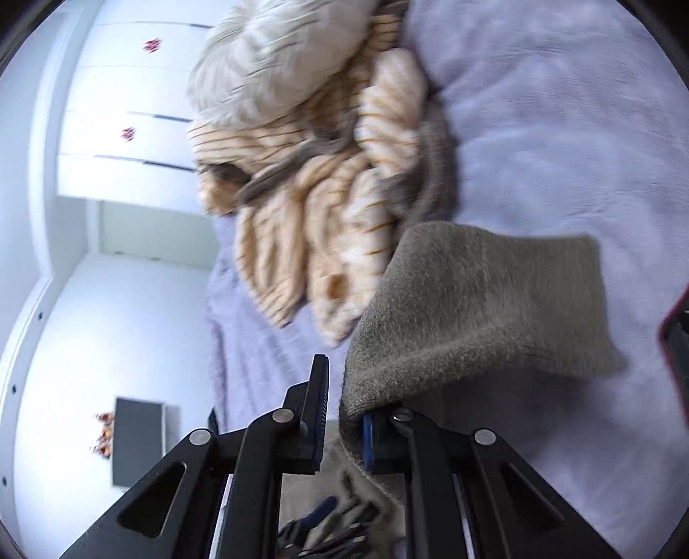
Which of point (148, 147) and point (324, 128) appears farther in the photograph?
point (148, 147)

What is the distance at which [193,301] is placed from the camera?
2428 millimetres

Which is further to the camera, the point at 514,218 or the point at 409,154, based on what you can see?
the point at 409,154

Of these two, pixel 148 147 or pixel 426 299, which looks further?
pixel 148 147

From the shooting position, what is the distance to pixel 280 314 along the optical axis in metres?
0.460

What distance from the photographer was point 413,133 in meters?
0.213

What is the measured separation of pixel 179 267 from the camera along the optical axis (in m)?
2.657

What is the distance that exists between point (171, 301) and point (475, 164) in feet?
9.065

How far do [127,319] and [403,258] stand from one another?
103.35 inches

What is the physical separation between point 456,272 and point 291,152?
333 millimetres

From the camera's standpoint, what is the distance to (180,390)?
1.689m

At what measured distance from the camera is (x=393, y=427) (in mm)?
72

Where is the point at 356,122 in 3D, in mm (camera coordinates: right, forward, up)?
(15, 285, 188)

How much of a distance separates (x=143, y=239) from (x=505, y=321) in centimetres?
298.5

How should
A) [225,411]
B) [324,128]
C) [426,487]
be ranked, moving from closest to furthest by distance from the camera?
[426,487] < [324,128] < [225,411]

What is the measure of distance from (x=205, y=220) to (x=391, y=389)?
2630mm

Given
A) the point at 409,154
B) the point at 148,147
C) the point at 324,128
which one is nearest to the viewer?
the point at 409,154

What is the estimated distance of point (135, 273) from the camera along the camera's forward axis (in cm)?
223.8

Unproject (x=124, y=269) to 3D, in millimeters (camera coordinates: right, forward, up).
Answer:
(-2332, 2179, 142)

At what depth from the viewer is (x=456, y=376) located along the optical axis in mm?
88

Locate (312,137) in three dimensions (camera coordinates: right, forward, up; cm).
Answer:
(-4.4, 34.1, 20.1)

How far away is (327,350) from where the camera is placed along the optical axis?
36.4cm

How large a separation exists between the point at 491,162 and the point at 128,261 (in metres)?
3.270
